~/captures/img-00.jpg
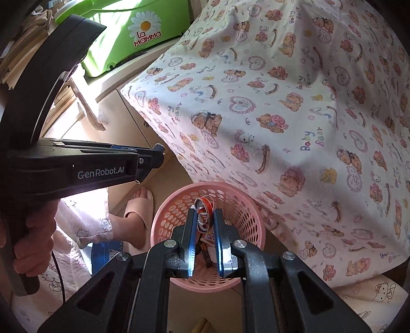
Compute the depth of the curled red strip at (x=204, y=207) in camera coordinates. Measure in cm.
12.5cm.
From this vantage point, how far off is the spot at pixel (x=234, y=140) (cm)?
14.9cm.
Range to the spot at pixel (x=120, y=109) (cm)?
36.4cm.
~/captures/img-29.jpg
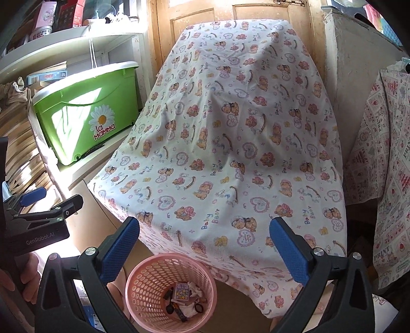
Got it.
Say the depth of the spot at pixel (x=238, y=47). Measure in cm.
33.7cm.
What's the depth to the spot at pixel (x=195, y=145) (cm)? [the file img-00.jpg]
22.9cm.
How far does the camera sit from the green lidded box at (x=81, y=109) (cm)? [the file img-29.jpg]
36.0cm.
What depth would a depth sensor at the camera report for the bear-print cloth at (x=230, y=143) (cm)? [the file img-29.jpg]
33.6cm.
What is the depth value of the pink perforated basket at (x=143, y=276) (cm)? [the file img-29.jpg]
36.7cm.
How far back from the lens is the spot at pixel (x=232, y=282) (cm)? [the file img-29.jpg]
34.8cm.
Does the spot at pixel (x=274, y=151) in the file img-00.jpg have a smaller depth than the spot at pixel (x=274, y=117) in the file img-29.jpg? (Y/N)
Y.
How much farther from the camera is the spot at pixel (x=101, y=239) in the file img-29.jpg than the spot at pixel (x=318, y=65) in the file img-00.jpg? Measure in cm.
31.8cm.
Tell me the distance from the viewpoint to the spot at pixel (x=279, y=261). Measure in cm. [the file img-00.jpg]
6.4cm.
